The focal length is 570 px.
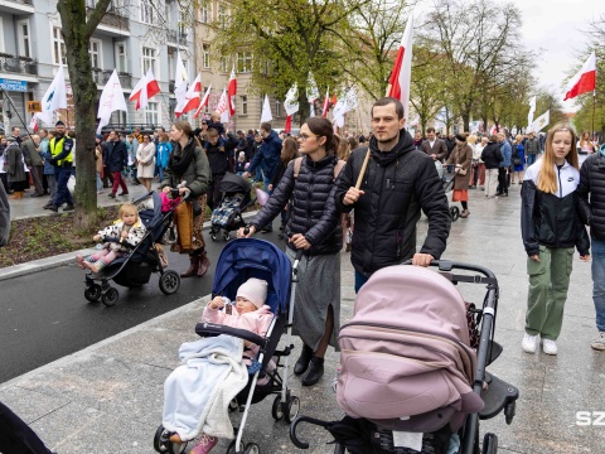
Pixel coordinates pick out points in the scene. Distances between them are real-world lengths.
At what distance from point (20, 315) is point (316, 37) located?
15.0 m

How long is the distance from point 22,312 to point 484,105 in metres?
42.8

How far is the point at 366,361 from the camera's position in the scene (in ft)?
7.46

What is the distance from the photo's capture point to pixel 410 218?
3.83 meters

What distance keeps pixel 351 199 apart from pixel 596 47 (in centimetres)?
2819

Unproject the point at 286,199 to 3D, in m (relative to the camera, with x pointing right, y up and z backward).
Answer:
(-0.13, 0.22, -4.58)

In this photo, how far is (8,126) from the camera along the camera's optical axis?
30309mm

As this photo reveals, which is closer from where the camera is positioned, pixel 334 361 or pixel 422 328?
pixel 422 328

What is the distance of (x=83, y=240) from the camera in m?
10.0

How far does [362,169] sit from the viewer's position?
3818 mm

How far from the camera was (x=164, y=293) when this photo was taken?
7053 mm

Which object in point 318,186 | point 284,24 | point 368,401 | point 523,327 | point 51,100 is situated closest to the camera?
point 368,401

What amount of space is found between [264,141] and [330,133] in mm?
8683

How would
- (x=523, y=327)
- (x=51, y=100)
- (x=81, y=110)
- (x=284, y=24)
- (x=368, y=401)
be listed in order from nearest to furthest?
(x=368, y=401), (x=523, y=327), (x=81, y=110), (x=51, y=100), (x=284, y=24)

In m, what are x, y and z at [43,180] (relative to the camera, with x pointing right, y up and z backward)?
(-7.86, 1.40, -17.44)

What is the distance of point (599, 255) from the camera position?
4.73 m

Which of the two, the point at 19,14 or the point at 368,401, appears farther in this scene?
the point at 19,14

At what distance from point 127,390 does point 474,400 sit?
9.14 feet

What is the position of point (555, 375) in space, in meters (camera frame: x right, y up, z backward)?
(2.01, -1.18, -4.44)

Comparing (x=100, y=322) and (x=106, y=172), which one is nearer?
(x=100, y=322)

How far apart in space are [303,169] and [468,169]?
9.82 metres

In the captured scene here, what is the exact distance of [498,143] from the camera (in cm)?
1764

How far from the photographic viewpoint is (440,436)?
7.81 ft
